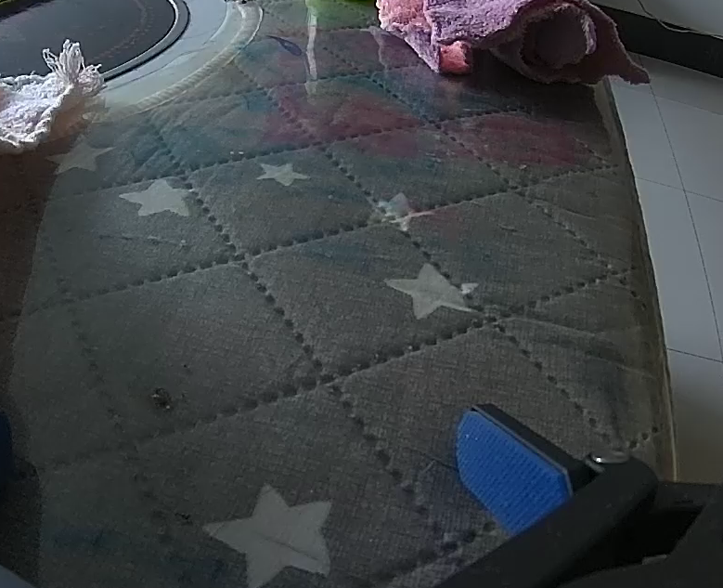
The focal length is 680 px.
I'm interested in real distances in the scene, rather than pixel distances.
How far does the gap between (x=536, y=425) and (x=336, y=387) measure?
5.2 cm

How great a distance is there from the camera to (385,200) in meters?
0.238

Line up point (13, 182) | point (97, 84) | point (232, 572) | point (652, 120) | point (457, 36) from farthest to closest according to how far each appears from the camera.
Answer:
1. point (652, 120)
2. point (457, 36)
3. point (97, 84)
4. point (13, 182)
5. point (232, 572)

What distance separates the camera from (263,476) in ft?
0.494

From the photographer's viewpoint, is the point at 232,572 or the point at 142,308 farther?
the point at 142,308

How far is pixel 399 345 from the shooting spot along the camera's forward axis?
0.186 m

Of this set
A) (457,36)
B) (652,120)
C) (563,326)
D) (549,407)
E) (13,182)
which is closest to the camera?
(549,407)

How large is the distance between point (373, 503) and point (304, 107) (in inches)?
7.39

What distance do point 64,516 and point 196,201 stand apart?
0.402ft

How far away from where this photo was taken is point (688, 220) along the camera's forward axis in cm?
151.2

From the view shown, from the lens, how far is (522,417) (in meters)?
0.172

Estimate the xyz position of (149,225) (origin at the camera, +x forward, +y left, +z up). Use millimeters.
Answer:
(214, 68, 22)

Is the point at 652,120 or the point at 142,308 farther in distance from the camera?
the point at 652,120

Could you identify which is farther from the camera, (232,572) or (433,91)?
(433,91)

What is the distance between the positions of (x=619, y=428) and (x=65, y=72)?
236 mm

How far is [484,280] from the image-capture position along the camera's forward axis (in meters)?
0.211

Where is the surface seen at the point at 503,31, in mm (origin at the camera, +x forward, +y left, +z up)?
(299, -69, 118)

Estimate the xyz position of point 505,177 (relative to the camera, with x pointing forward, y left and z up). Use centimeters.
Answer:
(25.7, -5.5, 4.3)

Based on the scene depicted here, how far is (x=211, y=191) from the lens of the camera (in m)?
0.231

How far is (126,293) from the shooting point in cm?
19.0

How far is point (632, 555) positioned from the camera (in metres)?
0.086

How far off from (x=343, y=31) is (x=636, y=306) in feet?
0.757

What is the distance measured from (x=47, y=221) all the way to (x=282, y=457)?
118 millimetres
